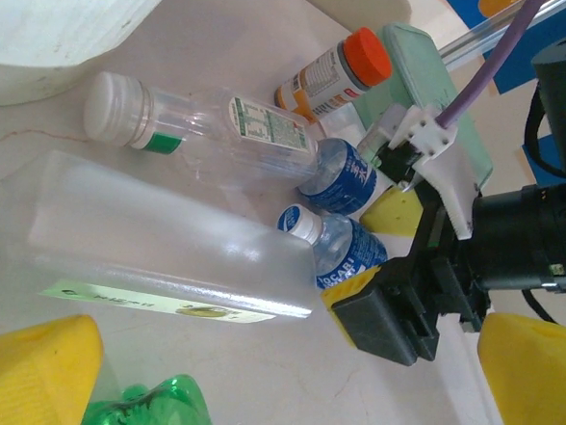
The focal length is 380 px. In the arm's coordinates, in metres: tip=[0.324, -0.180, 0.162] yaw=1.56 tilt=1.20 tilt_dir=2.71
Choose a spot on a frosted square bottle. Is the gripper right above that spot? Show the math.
Frosted square bottle: pixel (158, 242)
Spot straight below the gripper: (70, 382)
Gap right in the image ~ 0.004 m
Gap up in the image ~ 0.056 m
Image right, in the arm's axes = (cos(yaw), sin(yaw)) = (cos(1.56), sin(1.56)) = (0.011, 1.000)
Image up, in the arm's axes = (-sin(yaw), cos(yaw)) = (-1.000, 0.011)
Move = gap right * image right + gap up * image up = 0.004 * (0.011, 1.000) + 0.056 * (-1.000, 0.011) = (-0.056, 0.005) m
Goal = tip + move = (0.324, -0.180) + (-0.056, 0.005) = (0.268, -0.175) m
Distance to move = sqrt((-0.056)**2 + 0.005**2) = 0.056 m
Lined up (within 0.02 m)? 0.056 >= 0.02, so no
